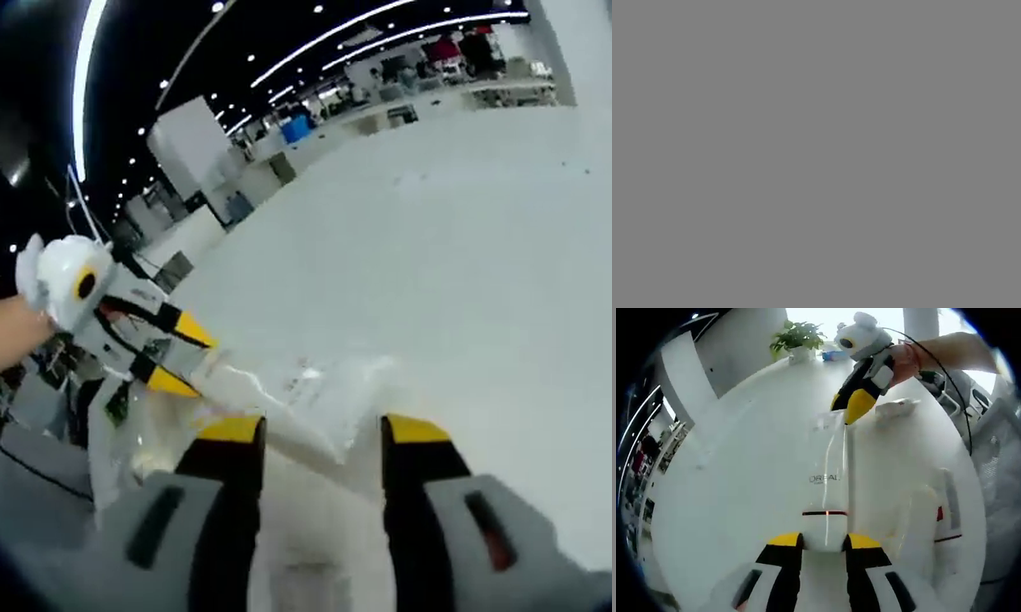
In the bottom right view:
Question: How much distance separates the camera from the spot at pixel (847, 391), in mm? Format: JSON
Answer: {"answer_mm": 186}

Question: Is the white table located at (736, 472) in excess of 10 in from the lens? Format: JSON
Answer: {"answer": false}

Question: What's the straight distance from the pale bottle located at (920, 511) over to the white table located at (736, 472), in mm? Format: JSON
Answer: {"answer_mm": 273}

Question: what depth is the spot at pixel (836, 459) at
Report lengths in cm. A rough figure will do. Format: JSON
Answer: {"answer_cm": 14}

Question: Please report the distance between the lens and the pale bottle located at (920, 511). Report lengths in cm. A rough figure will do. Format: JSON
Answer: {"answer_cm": 12}

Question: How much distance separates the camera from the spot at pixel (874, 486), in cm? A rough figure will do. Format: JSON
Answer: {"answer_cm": 15}

